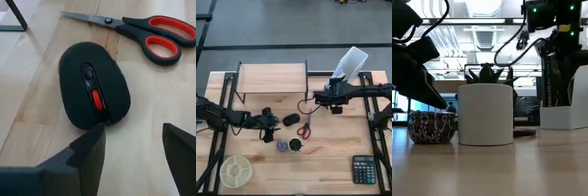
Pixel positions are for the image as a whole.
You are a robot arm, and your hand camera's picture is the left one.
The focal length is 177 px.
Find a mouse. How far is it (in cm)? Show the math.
Pixel: (93, 86)
Endpoints: (61, 91), (124, 76)
Span in pixels = sqrt((124 - 61)^2 + (91 - 76)^2) = 65 px
True span: about 5.9 cm
Depth = focal length * true span / span in pixels = 177 * 5.9 / 65 = 16.1 cm
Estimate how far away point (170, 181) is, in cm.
14.4
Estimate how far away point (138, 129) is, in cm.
16.8
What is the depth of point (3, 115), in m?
0.184
